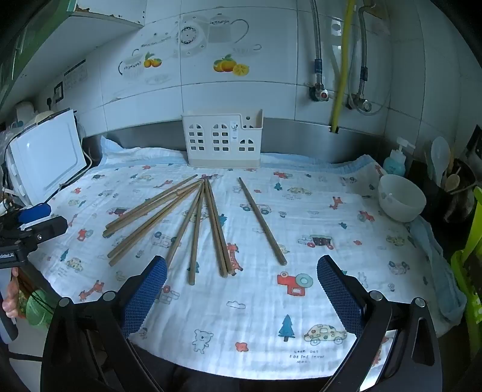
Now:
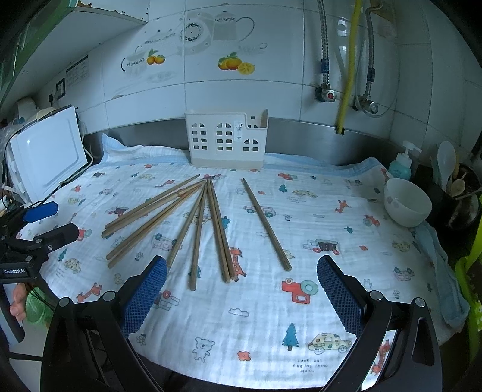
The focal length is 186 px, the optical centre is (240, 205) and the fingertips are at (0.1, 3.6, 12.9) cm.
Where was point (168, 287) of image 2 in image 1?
[168, 282]
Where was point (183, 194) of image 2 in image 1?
[181, 193]
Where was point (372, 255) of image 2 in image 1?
[367, 249]
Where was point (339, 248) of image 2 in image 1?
[334, 243]
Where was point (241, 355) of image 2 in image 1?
[239, 347]
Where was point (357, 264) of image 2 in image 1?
[352, 258]
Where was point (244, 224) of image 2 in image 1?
[241, 220]
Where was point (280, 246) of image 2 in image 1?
[275, 241]
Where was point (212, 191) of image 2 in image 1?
[210, 191]
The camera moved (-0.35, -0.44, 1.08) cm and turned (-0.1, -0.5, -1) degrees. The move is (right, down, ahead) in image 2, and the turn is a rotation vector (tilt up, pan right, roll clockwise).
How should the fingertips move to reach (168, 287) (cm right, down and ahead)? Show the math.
Match in image 1: (168, 282)
Lens distortion: too large to triangulate
Depth: about 20.0 cm
Right of the camera: about -8.8 cm
Down from the camera: about 10.1 cm
From the fingertips = (right, down, depth) - fingertips = (-8.8, 10.1, 20.0) - (0.1, 3.6, 12.9) = (-8.9, 6.5, 7.1) cm
Would the fingertips close on that exact spot? no
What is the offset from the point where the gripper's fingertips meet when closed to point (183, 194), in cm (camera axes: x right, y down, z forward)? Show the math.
Match in image 1: (181, 193)
Lens distortion: small
With the camera's turn undone = (181, 193) rotated by (0.1, 0.5, 1) degrees = (183, 192)
Parallax in y = 192 - 194 = -2 px, too small to triangulate
Depth: about 35.3 cm
Right of the camera: about -11.2 cm
Down from the camera: about -2.1 cm
From the fingertips = (right, down, depth) - fingertips = (-11.2, -2.1, 35.3) - (0.1, 3.6, 12.9) = (-11.3, -5.7, 22.4) cm
Would the fingertips close on that exact spot? no
